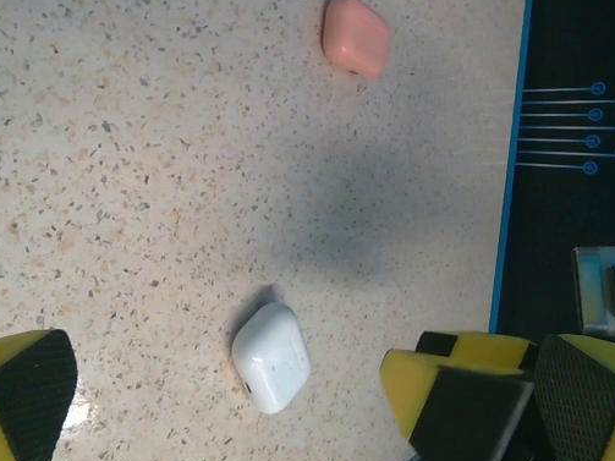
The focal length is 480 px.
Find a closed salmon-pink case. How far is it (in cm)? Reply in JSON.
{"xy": [355, 34], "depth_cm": 29.4}
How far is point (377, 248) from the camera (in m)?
0.378
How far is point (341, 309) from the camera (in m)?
0.344
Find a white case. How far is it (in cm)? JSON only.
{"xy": [270, 356], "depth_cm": 25.5}
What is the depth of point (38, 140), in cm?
17.4
